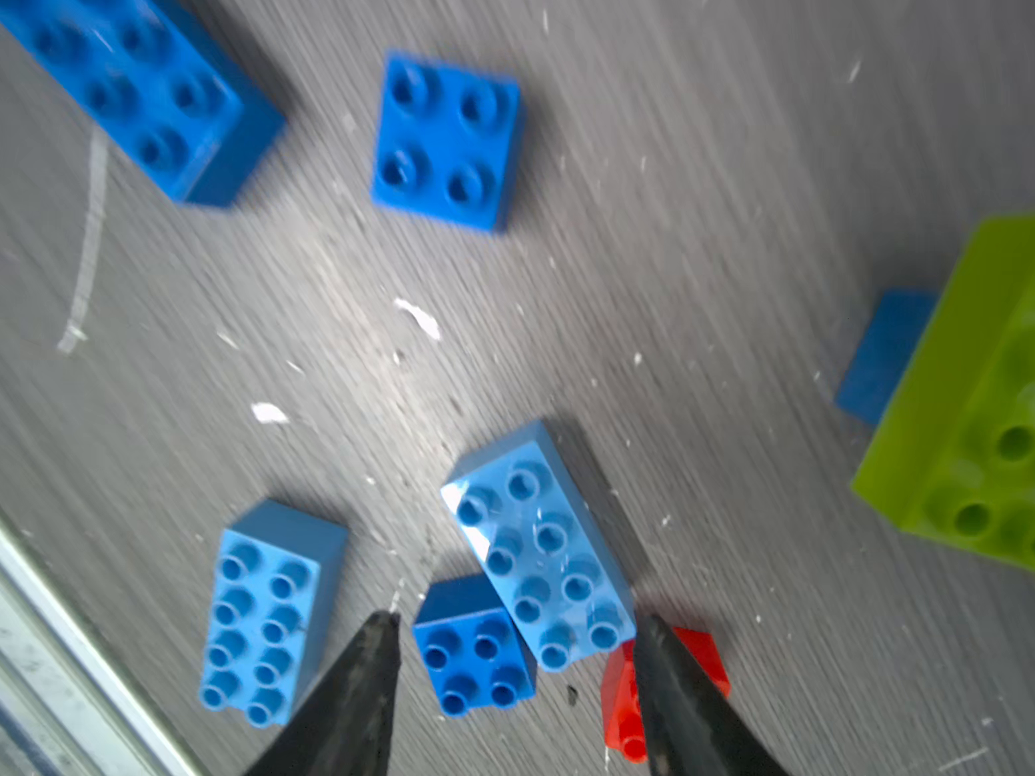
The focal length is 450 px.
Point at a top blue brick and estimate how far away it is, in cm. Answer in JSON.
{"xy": [453, 116], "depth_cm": 10.2}
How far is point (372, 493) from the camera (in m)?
0.148
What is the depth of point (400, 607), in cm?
15.8
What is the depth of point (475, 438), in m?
0.140
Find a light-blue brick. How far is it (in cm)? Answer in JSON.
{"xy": [280, 561], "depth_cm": 13.6}
